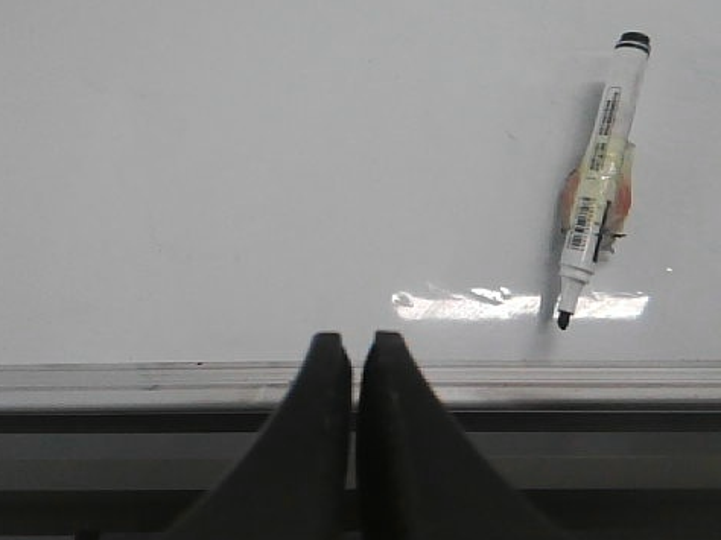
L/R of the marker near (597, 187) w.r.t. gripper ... Right
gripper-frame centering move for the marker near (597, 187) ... 0.107 m to the right and 0.048 m down
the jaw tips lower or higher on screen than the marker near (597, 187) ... Lower
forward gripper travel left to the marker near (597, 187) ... 0.204 m
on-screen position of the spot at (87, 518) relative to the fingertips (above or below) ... Below
